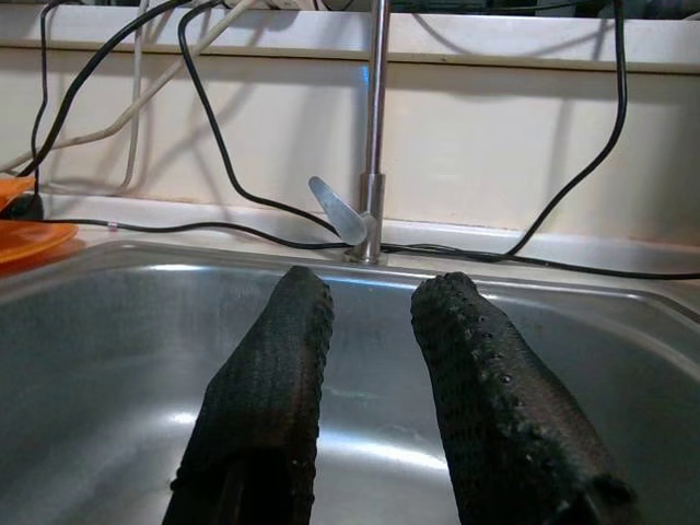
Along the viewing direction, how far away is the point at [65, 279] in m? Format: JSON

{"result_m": 0.362}

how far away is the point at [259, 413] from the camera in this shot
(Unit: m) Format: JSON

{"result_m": 0.060}

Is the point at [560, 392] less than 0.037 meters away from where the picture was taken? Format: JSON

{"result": false}

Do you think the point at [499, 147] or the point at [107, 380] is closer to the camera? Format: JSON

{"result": "point at [107, 380]"}

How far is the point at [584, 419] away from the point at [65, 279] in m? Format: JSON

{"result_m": 0.403}

